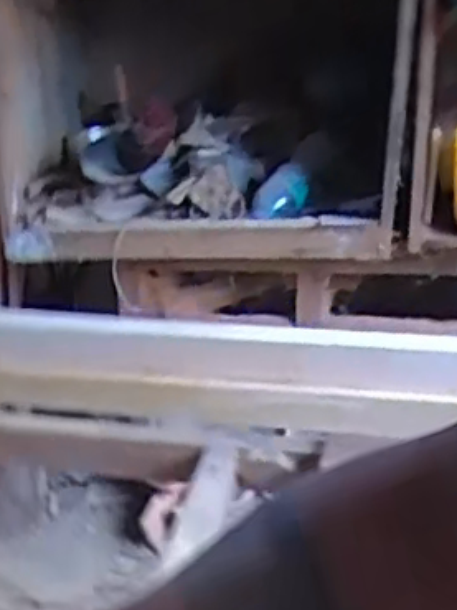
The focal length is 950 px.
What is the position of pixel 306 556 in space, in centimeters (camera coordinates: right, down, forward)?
(3.3, 10.7, 40.2)

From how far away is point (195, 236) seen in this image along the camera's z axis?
5.676 feet

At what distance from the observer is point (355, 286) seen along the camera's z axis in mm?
1912

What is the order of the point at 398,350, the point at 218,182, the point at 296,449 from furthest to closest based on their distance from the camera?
the point at 218,182, the point at 296,449, the point at 398,350

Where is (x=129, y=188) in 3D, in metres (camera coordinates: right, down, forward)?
(-0.196, -0.229, 1.894)

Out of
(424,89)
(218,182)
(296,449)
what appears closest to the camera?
(296,449)

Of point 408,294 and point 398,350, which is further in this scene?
point 408,294

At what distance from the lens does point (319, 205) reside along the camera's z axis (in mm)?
1871

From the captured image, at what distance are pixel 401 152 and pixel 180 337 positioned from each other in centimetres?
81.5

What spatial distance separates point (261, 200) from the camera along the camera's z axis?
178.4cm

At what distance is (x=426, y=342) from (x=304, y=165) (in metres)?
0.95

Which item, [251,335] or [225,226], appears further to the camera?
[225,226]

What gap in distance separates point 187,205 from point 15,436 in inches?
33.46

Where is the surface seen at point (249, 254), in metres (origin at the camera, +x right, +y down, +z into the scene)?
(0.039, -0.091, 1.752)

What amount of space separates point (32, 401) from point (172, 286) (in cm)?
101.2

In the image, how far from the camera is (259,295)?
2.14 meters

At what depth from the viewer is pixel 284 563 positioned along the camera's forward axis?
1.317 feet

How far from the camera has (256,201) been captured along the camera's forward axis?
180.3cm

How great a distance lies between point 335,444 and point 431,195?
0.83 meters

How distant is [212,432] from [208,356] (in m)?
0.09

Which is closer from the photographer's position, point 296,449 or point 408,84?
point 296,449

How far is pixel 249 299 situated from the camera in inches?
84.21

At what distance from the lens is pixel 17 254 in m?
1.85
